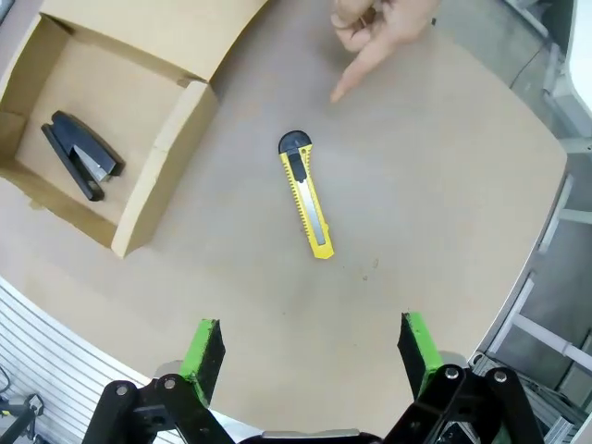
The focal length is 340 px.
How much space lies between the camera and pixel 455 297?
41.1cm

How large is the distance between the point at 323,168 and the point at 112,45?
0.922ft

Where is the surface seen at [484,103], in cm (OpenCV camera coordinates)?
(25.2, -16.9, 37.7)

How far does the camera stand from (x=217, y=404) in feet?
1.32

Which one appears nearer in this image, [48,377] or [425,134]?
[425,134]

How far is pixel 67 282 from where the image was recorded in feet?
1.19

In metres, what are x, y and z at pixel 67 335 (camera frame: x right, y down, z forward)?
(-0.432, 0.200, 0.505)

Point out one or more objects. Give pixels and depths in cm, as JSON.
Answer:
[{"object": "yellow-and-black utility knife", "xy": [305, 194], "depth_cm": 36.7}, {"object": "box", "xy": [165, 157], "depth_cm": 27.4}]

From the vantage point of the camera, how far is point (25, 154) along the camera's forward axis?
0.34 metres

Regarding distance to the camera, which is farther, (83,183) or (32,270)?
(32,270)

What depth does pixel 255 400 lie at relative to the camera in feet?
1.33

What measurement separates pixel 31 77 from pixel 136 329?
13.67 inches

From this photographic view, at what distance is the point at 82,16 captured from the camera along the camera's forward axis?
24.2 cm

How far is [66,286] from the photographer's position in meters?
0.36

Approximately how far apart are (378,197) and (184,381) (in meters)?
0.33

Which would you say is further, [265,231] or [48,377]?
[48,377]

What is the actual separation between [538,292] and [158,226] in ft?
5.59

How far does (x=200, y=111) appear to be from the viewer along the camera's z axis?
293mm
